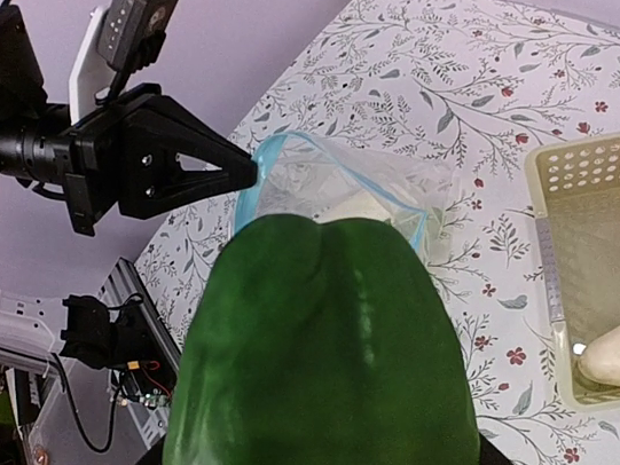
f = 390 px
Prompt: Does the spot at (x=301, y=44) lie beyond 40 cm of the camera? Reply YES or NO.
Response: YES

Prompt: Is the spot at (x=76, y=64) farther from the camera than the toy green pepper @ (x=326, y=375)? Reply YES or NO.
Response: YES

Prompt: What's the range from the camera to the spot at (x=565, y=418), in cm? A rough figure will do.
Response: 25

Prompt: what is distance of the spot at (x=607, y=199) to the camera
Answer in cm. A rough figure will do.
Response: 30

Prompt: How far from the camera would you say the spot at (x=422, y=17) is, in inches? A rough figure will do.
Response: 21

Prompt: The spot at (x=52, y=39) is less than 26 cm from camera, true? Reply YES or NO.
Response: NO

